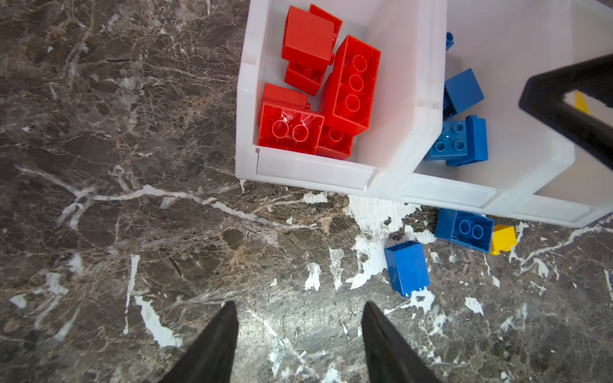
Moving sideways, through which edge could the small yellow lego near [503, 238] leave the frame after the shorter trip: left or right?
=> Right.
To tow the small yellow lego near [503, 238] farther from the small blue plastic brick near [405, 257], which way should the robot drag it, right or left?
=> Right.
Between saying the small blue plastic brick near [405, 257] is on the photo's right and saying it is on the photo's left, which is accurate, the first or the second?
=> The first.
